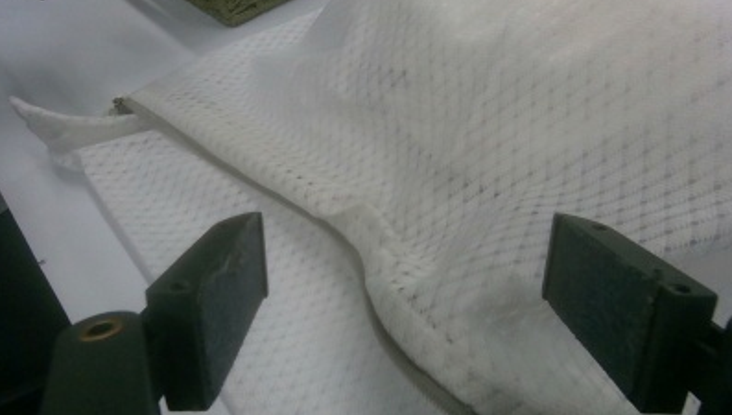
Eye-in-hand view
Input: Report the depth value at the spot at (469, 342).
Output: 14.5 centimeters
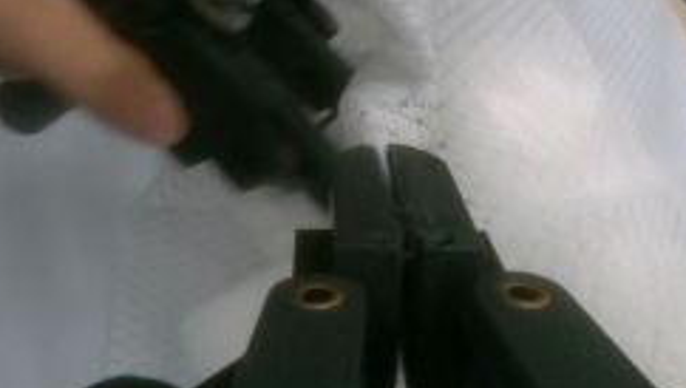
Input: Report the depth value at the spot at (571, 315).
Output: 6.7 centimeters
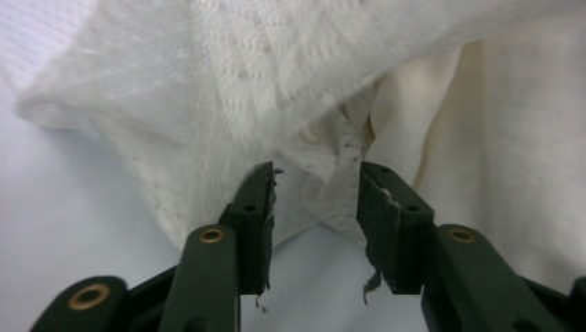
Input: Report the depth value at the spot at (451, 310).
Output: 6.1 centimeters
